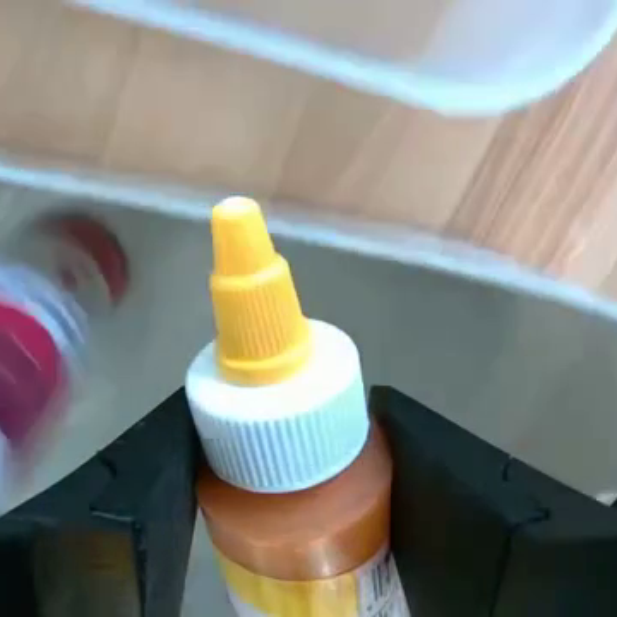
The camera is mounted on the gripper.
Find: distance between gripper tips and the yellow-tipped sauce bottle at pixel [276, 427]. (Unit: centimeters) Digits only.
3.3
